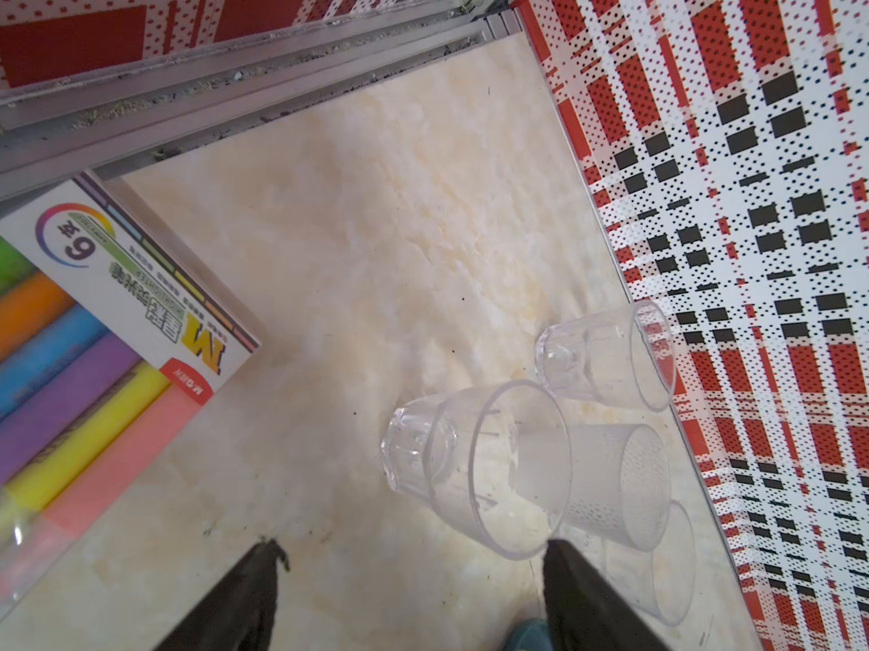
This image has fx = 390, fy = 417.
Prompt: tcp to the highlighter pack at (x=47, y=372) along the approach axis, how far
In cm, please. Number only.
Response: 6.8

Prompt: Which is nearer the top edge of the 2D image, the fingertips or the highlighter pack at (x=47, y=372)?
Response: the highlighter pack at (x=47, y=372)

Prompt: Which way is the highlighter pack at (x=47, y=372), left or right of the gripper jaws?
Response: left

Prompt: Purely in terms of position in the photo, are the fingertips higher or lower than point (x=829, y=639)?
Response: higher

